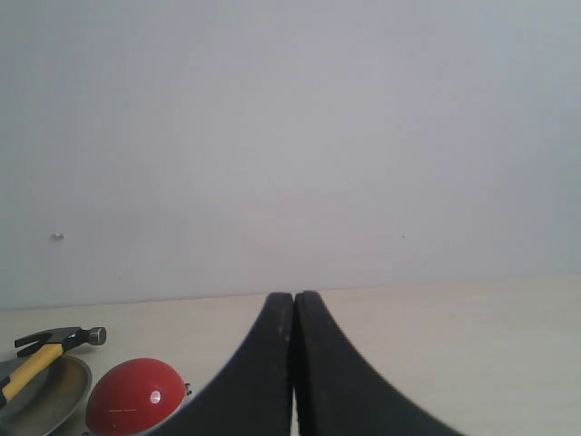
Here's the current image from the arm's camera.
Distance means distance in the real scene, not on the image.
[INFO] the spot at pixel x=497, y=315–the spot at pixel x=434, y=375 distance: 166mm.
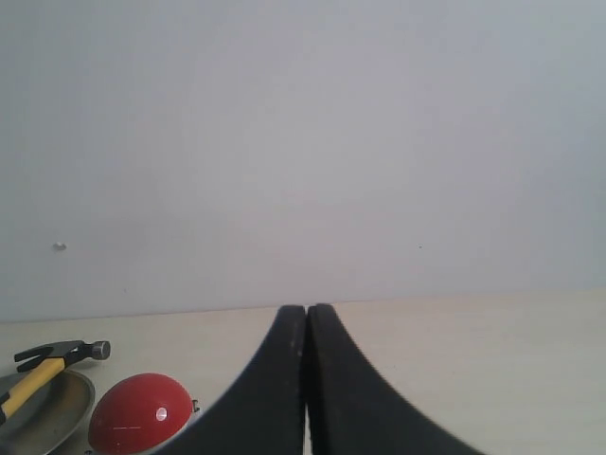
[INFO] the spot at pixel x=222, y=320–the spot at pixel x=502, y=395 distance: 398mm.
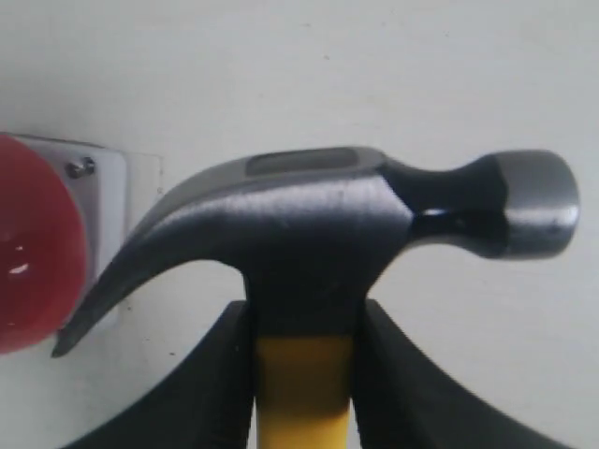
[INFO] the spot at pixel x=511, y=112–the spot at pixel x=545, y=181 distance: 123mm.
